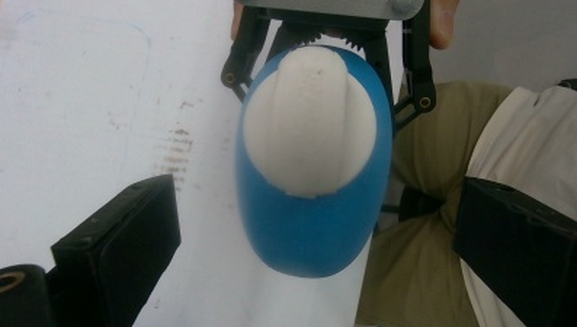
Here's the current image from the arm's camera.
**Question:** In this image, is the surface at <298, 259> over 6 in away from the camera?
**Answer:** no

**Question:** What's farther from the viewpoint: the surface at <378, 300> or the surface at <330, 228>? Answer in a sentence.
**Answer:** The surface at <378, 300> is further away.

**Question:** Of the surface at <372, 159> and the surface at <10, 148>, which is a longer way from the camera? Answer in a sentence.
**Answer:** The surface at <10, 148> sits farther back.

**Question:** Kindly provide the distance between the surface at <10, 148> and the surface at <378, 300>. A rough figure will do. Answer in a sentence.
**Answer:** My estimate is 21 in.

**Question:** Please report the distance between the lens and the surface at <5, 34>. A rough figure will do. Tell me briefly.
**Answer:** Close to 15 in.

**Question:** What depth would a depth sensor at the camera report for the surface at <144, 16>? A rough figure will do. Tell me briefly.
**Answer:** Somewhere near 15 in.

